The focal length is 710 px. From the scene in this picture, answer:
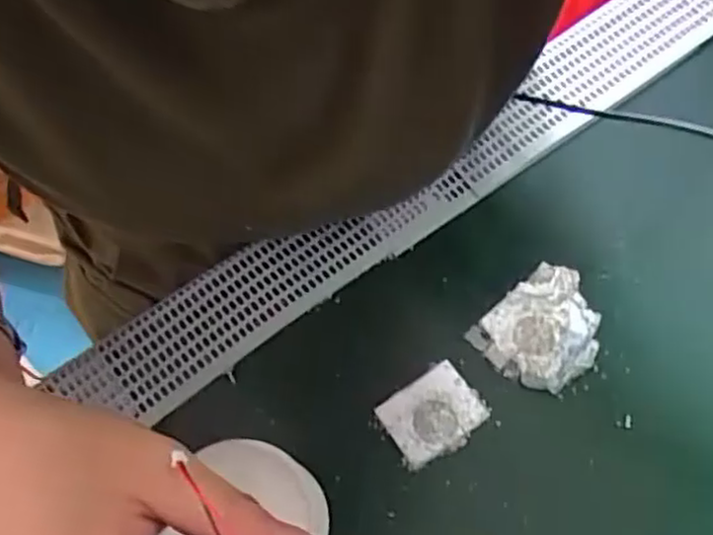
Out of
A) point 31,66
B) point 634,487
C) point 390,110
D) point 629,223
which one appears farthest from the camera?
point 629,223

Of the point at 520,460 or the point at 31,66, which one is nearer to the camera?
the point at 31,66

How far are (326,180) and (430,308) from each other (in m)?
0.109

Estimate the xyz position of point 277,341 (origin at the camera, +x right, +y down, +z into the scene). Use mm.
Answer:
(-41, 39, 372)

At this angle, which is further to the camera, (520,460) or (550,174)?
(550,174)

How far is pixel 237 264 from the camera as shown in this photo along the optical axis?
1.265 ft

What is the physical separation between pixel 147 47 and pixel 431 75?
3.88 inches

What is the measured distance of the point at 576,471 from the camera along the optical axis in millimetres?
347

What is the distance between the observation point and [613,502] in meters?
0.341

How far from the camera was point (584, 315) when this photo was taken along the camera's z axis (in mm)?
372

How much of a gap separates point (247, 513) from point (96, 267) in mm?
383

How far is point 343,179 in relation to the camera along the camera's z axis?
30.5 centimetres

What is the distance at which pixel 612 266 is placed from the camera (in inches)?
14.92

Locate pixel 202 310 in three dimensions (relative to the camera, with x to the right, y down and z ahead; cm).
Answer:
(-8.2, 2.3, 37.8)

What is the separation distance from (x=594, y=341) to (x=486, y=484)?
0.093 metres

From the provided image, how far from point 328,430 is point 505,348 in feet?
0.328

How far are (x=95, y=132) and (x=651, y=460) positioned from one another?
0.294 meters

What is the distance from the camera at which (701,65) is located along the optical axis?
44.6 cm

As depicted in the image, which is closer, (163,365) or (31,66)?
(31,66)

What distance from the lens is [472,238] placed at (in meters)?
0.391

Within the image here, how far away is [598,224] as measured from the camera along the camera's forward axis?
385mm

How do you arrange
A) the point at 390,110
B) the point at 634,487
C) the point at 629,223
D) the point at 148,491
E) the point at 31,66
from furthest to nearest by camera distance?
the point at 629,223 → the point at 634,487 → the point at 390,110 → the point at 31,66 → the point at 148,491

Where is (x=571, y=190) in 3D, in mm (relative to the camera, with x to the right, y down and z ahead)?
(119, -43, 393)
